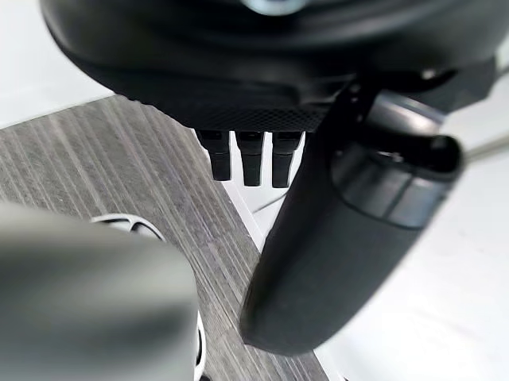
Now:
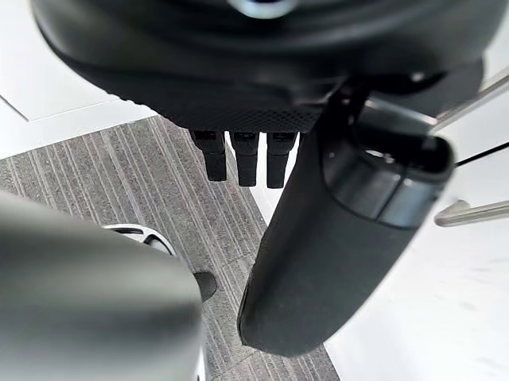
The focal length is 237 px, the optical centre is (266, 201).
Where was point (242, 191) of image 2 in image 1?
[209, 175]
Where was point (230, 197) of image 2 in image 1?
[196, 181]
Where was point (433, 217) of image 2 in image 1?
hidden
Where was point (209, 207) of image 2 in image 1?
[175, 192]
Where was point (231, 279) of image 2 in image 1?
[203, 262]
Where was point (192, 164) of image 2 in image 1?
[152, 148]
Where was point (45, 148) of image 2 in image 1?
out of view
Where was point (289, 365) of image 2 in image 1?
hidden
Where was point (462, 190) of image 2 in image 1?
hidden
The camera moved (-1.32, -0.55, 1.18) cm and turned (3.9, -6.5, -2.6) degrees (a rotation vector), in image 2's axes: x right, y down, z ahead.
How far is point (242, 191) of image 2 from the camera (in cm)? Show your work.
Match in image 1: (209, 175)
Lens distortion: small
Without the rotation = (209, 175) rotated by (-3.9, 6.5, 2.6) degrees = (238, 190)
Shift in x = 238 - 242 = -4 px, too small to triangulate
Depth by eye ≈ 63.4 cm
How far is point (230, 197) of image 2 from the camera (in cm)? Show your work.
Match in image 1: (196, 181)
Lens distortion: small
Without the rotation = (196, 181) rotated by (-3.9, 6.5, 2.6) degrees = (225, 195)
Shift in x = 225 - 230 = -5 px, too small to triangulate
Depth by eye ≈ 62.1 cm
